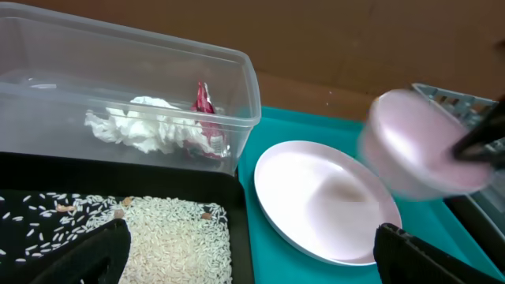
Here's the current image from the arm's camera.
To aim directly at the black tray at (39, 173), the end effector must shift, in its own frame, down.
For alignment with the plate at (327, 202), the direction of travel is right.
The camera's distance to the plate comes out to 31.9 cm.
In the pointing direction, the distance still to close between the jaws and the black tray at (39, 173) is 12.7 cm.
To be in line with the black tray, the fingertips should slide 19.8 cm left.
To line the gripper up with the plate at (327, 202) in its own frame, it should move 9.2 cm right and 13.5 cm down.
